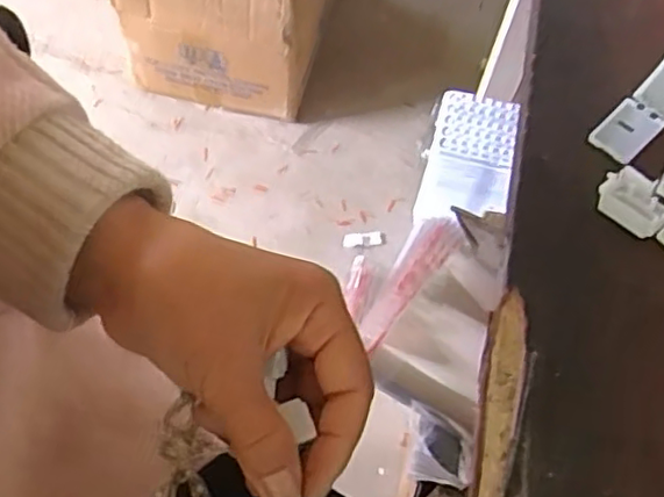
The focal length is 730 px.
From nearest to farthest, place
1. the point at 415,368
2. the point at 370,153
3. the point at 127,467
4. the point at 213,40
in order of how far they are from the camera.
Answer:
1. the point at 127,467
2. the point at 415,368
3. the point at 213,40
4. the point at 370,153

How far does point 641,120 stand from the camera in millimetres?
314

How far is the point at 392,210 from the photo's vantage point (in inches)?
43.93

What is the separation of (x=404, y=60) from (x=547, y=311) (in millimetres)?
1195

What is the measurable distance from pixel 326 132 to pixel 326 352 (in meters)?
0.953

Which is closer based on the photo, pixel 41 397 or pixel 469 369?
pixel 41 397

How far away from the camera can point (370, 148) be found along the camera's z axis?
1.184 m

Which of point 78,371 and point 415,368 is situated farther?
point 415,368

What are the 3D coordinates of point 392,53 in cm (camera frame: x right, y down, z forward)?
(11.7, -37.8, 140.9)

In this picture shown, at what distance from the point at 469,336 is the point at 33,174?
48.8cm

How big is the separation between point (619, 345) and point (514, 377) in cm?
4.2

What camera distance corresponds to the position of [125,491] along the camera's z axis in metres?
0.341

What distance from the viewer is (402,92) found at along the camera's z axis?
4.510 feet

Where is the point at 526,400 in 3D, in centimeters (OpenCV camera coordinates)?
(6.8, 5.3, 25.4)

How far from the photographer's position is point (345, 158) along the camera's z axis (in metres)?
1.179

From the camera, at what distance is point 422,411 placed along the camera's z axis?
0.655m

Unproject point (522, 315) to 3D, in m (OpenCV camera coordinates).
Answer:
(0.071, 0.025, 0.270)

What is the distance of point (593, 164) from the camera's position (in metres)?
0.307

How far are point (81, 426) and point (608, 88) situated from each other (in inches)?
11.50

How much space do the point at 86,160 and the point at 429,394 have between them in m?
0.456

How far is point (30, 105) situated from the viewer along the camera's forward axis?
0.285m

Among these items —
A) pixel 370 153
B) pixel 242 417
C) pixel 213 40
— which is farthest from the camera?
pixel 370 153
